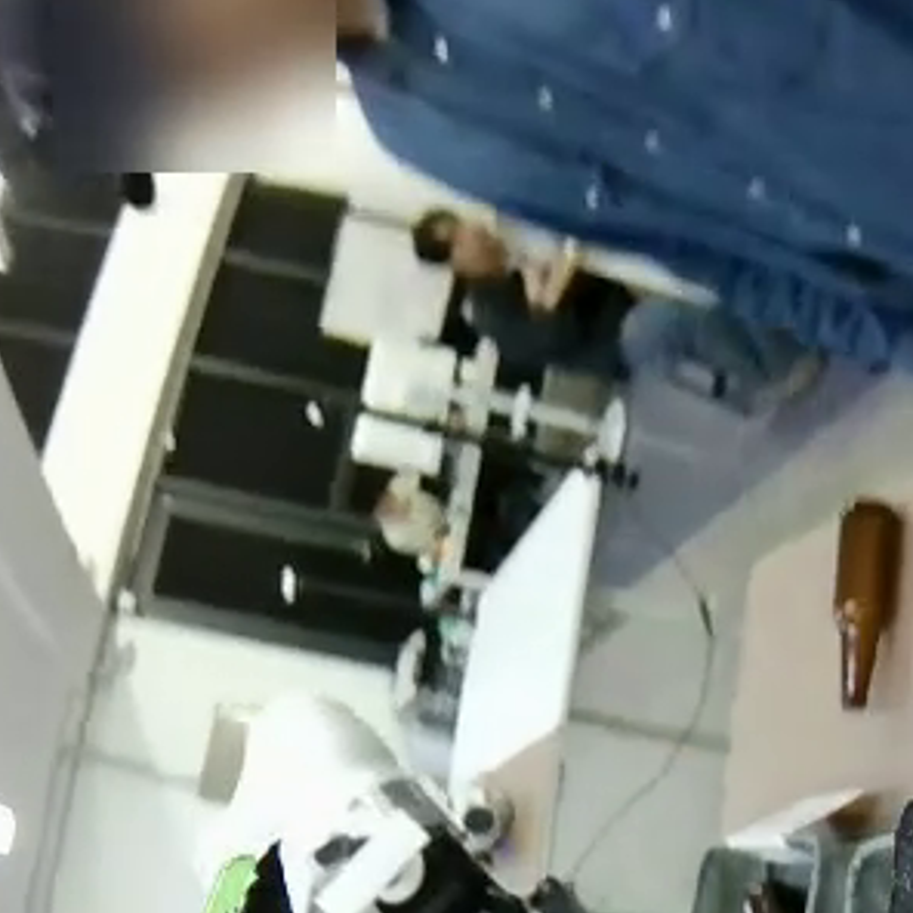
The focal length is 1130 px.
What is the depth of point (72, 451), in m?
5.625
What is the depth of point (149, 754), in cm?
558.5
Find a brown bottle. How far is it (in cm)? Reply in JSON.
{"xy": [871, 525], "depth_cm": 101.4}
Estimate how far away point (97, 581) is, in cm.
551.6
